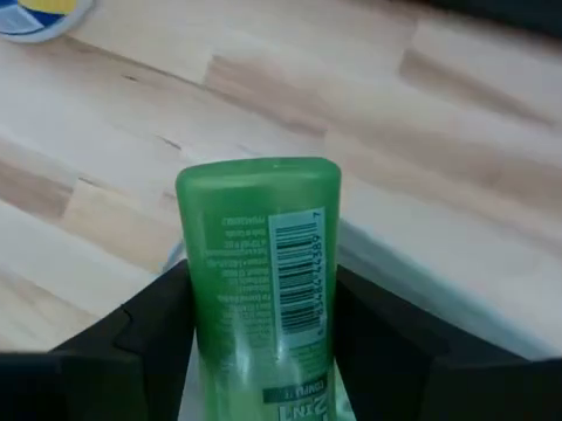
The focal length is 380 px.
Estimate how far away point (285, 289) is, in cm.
8.2
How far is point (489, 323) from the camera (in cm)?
22.1
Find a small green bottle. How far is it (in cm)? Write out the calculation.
Pixel: (259, 275)
Endpoints: (193, 288), (334, 288)
Span in pixels = 334 - 193 = 141 px
Physical span: about 3.2 cm
Depth = focal length * physical span / span in pixels = 380 * 3.2 / 141 = 8.6 cm
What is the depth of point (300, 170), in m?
0.08
